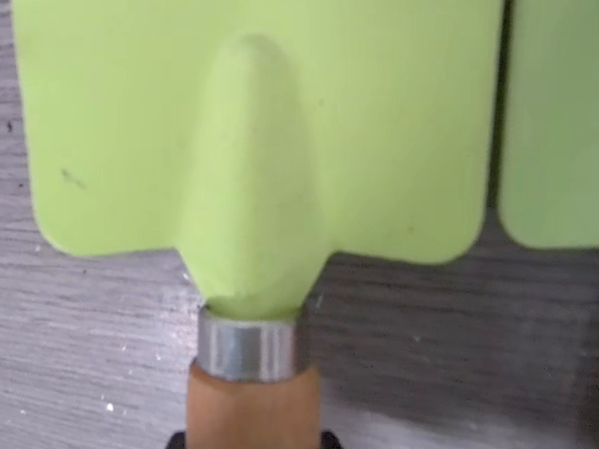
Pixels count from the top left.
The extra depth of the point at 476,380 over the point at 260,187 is 26 mm.
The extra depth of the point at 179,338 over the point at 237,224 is 43 mm.
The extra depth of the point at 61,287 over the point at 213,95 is 50 mm.
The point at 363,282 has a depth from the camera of 102 mm.
